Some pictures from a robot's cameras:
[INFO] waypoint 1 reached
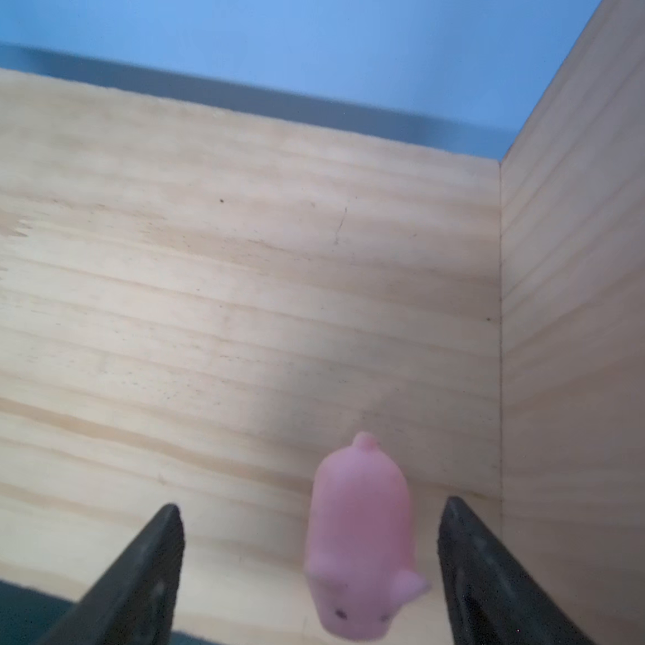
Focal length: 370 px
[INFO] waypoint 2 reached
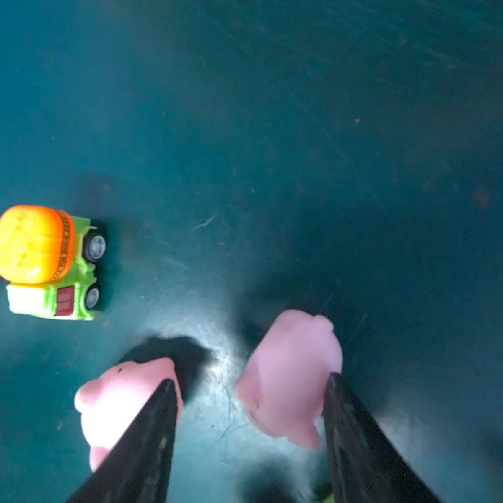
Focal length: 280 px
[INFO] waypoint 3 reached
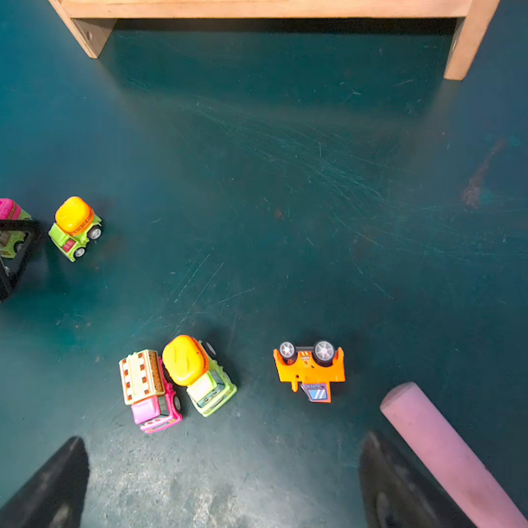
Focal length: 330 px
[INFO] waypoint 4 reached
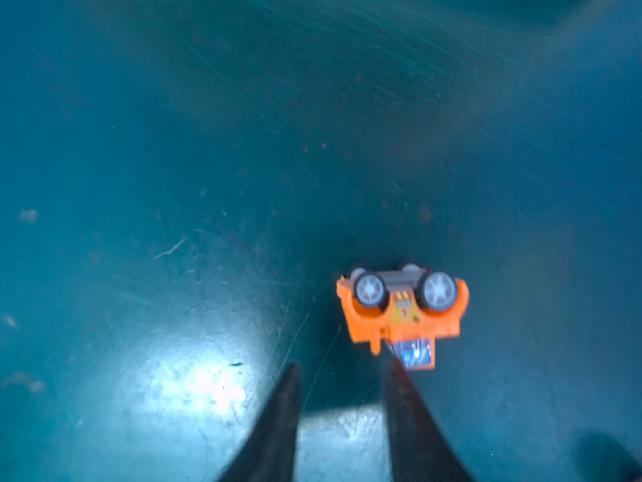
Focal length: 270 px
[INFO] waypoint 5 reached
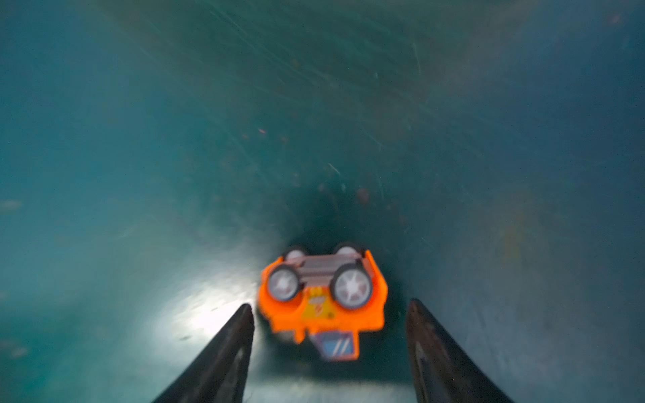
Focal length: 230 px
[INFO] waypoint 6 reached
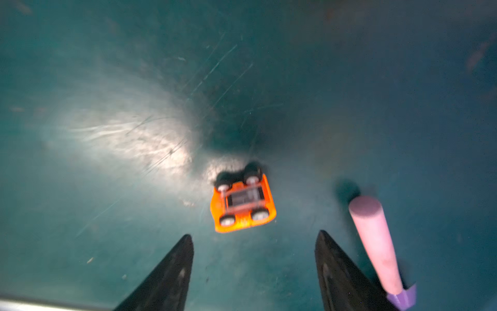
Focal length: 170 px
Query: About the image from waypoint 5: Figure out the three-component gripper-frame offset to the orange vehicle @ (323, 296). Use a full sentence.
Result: To land the fingertips on the orange vehicle @ (323, 296), translate the gripper 0.1 cm to the right, 2.1 cm up and 0.9 cm back.
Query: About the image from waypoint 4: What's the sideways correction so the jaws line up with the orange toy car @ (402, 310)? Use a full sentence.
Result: The left-right offset of the orange toy car @ (402, 310) with respect to the end effector is 2.1 cm to the right.
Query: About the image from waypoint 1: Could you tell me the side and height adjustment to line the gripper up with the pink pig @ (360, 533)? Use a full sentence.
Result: To face the pink pig @ (360, 533) head-on, the hand should translate 1.6 cm to the right and 0.6 cm down.
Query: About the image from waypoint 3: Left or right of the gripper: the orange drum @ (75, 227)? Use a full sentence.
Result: Relative to the end effector, the orange drum @ (75, 227) falls on the left.
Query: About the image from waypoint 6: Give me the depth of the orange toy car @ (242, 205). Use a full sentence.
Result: The z-distance from the camera to the orange toy car @ (242, 205) is 11.8 cm.
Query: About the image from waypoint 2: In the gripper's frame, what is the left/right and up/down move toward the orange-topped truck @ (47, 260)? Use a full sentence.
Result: Centering the claw on the orange-topped truck @ (47, 260) means moving it 7.8 cm to the left and 2.7 cm up.
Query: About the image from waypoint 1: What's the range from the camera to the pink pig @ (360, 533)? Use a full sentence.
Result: The picture puts the pink pig @ (360, 533) at a depth of 9.9 cm.
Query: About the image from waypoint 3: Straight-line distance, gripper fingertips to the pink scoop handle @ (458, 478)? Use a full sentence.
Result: The distance separating the pink scoop handle @ (458, 478) from the fingertips is 15.7 cm.
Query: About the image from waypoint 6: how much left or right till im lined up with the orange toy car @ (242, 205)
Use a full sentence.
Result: Taken left-right from the claw, the orange toy car @ (242, 205) is located 0.4 cm to the left.
